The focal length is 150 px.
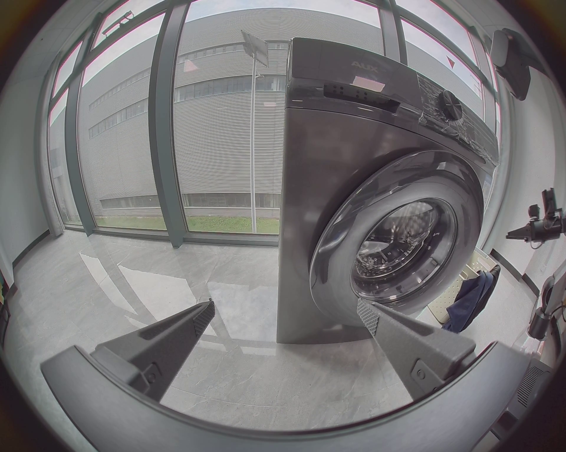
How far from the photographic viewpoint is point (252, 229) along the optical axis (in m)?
1.133

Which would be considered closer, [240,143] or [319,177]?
[319,177]

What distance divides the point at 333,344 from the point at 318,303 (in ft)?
1.263

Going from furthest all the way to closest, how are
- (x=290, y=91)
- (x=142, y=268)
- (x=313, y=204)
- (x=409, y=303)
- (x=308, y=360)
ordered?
(x=142, y=268), (x=308, y=360), (x=409, y=303), (x=313, y=204), (x=290, y=91)

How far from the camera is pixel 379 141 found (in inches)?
7.52

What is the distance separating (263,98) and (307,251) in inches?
36.18

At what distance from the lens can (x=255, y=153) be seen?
884 mm

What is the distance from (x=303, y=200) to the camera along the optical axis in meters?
0.244

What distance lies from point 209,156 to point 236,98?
405mm

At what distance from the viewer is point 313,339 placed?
47.6cm

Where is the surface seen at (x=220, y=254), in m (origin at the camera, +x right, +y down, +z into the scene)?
(-0.427, 0.199, 1.009)

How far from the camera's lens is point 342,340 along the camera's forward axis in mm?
498

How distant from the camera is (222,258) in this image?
0.969m

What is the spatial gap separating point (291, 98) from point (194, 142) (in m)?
0.959

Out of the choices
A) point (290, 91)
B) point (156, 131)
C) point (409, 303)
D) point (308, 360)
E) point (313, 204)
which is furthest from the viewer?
point (156, 131)

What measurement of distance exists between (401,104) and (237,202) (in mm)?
1011

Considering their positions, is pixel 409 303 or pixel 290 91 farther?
pixel 409 303

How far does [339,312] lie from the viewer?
339 millimetres

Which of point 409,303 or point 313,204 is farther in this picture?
point 409,303

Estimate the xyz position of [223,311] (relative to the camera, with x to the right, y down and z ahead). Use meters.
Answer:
(-0.276, 0.400, 0.629)

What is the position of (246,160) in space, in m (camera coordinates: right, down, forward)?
(-0.228, -0.408, 0.904)

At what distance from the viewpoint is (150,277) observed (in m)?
0.737

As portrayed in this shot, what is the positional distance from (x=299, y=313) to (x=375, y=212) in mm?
325
